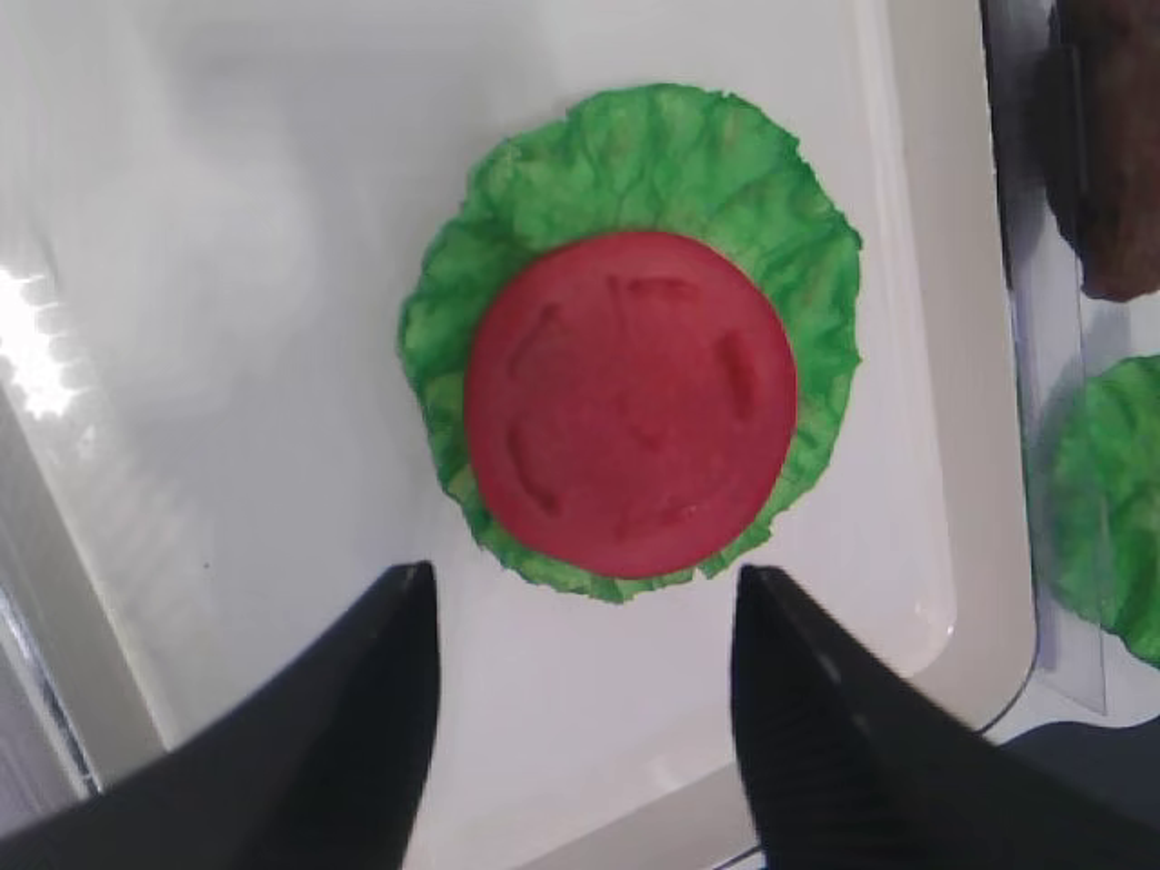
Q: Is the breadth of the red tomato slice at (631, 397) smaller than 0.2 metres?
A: Yes.
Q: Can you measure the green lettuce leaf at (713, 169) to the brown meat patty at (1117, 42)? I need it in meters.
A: 0.094 metres.
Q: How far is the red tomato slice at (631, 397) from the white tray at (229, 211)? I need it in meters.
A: 0.096 metres.
